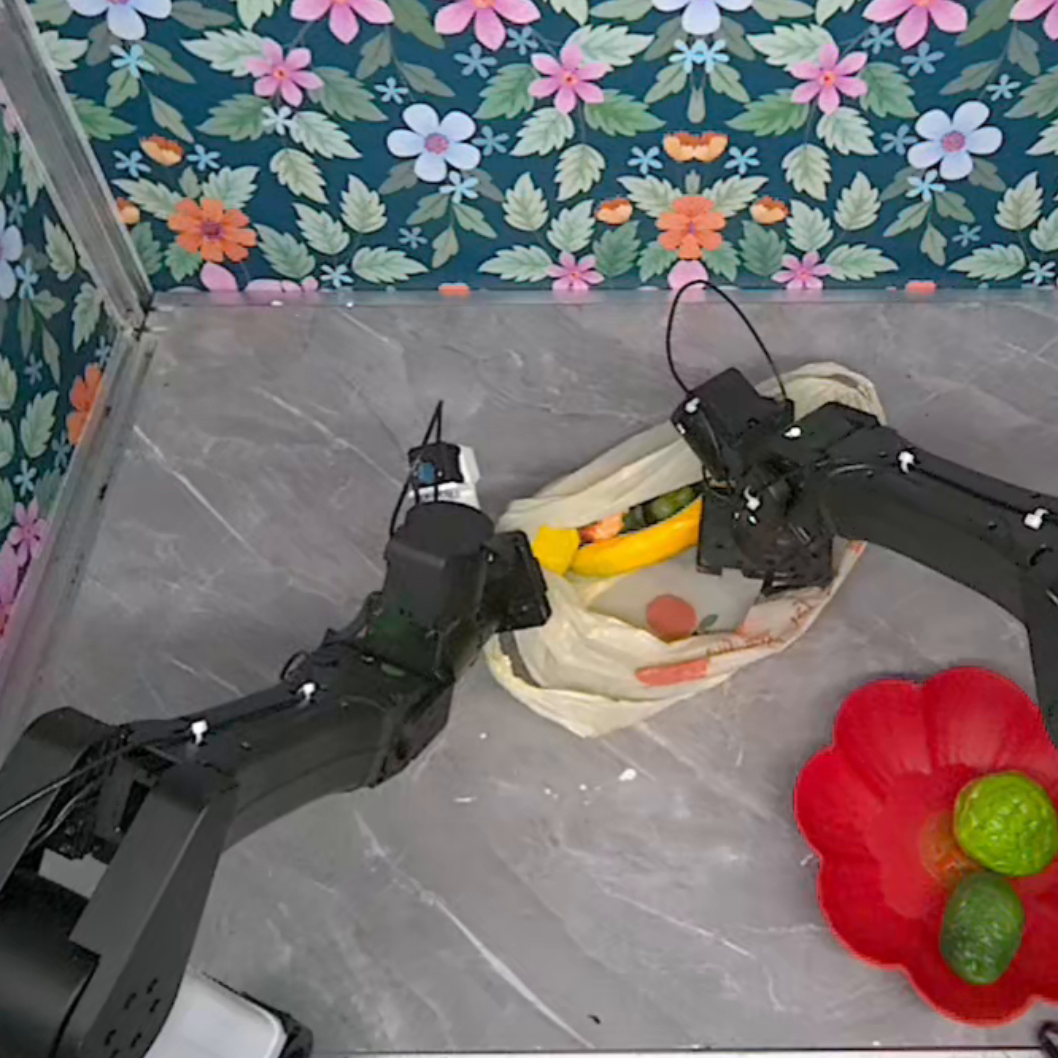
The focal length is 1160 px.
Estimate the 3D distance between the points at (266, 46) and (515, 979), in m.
0.793
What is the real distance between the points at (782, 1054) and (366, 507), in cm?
56.4
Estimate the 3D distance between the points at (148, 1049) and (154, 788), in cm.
16.0
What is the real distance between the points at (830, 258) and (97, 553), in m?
0.773
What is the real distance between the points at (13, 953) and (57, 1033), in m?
0.036
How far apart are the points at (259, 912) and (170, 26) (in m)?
0.734
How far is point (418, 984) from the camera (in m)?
0.817
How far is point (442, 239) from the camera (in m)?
1.217
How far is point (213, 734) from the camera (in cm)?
52.9
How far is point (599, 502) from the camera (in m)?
0.940
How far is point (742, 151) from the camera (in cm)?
113.8
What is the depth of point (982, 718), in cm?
90.8
